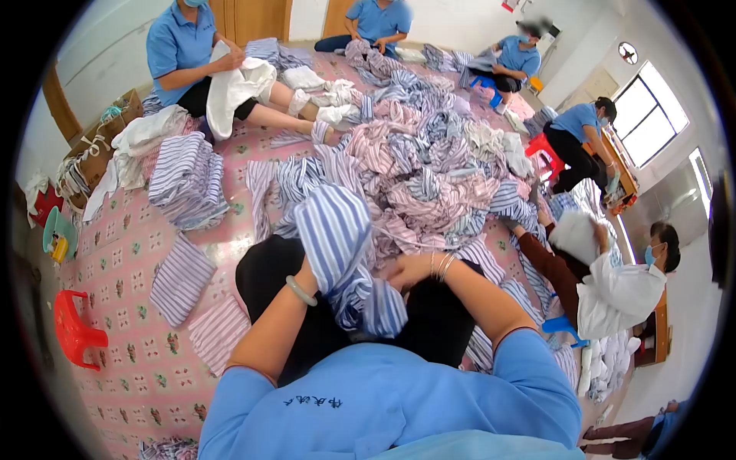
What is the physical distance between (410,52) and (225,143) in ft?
6.084

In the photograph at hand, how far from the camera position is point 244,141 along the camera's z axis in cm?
100.3

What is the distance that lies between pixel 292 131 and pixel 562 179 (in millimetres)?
2223

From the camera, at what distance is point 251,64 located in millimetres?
788

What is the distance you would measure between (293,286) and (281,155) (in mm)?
869

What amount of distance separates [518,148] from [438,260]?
1.175 metres

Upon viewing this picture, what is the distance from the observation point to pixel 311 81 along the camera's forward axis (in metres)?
1.190

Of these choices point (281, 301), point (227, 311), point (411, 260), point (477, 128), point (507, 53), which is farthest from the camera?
point (507, 53)

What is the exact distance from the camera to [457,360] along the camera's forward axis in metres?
0.498

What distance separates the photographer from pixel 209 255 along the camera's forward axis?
0.764 meters

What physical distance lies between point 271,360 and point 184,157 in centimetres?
74.5

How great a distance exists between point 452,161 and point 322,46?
152.5cm

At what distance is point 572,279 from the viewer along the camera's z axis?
805 millimetres

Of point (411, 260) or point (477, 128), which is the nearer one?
point (411, 260)

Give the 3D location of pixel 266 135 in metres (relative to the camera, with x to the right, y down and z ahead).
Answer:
(-0.537, -0.490, 1.058)

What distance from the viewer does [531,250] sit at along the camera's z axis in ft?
3.308

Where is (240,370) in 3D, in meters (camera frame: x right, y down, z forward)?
(-0.192, 0.207, 0.261)

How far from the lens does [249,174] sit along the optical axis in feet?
3.032

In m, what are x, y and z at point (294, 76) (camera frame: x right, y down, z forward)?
(-0.482, -0.976, 1.196)

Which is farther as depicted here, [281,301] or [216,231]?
[216,231]

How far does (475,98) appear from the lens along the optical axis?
1.784 metres

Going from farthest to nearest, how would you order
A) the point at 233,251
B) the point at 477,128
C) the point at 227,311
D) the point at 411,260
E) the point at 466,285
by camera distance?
the point at 477,128
the point at 233,251
the point at 227,311
the point at 411,260
the point at 466,285

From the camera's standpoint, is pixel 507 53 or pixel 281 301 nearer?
pixel 281 301
